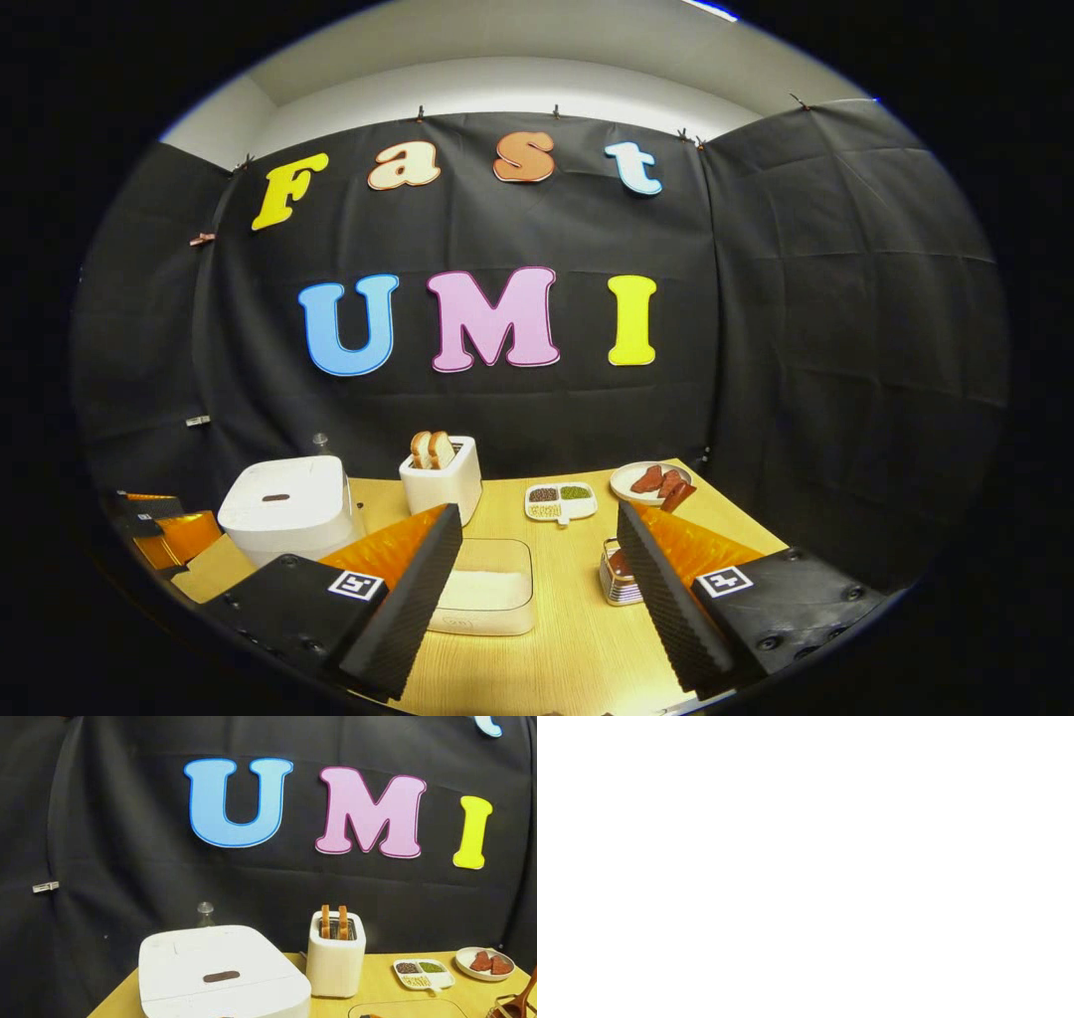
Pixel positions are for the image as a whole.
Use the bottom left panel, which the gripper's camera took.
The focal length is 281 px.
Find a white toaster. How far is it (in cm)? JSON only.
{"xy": [337, 957], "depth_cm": 56.8}
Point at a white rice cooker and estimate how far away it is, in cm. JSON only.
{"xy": [223, 1003], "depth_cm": 29.6}
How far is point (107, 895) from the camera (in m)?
0.78
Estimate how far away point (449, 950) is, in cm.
84.3
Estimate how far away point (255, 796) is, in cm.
79.2
